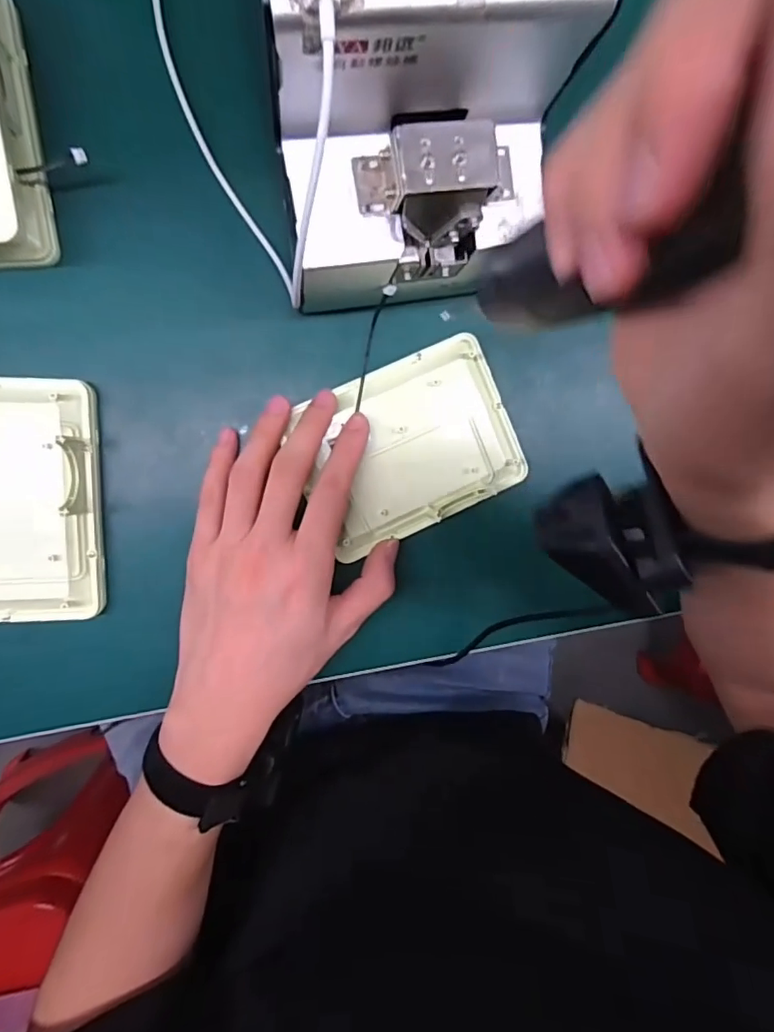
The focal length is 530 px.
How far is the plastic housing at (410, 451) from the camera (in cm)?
31.9
